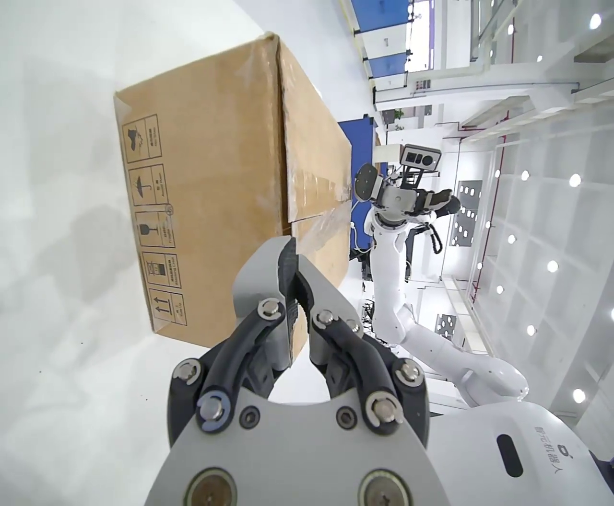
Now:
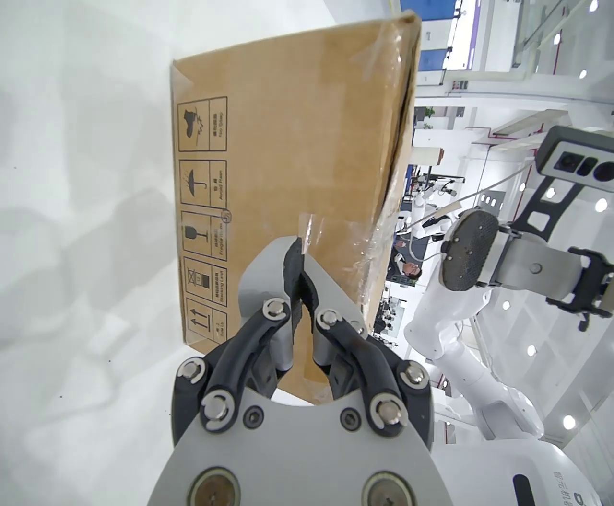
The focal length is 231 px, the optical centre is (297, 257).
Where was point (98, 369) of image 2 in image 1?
[71, 350]
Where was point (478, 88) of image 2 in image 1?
[441, 85]
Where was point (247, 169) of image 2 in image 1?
[179, 168]
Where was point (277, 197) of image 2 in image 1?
[203, 186]
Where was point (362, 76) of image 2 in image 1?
[245, 85]
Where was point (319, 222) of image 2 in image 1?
[237, 200]
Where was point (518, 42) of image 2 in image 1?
[473, 37]
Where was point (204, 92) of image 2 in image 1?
[140, 113]
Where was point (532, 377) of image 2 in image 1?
[536, 356]
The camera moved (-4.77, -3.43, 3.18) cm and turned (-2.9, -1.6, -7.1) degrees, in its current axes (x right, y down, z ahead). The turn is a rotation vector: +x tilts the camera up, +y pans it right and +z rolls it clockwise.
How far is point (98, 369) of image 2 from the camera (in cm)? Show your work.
Same point in image 1: (71, 350)
Lens distortion: too large to triangulate
Depth ≈ 15.1 cm
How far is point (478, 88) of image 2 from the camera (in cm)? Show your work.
Same point in image 1: (441, 85)
Lens distortion: too large to triangulate
Depth ≈ 469.4 cm
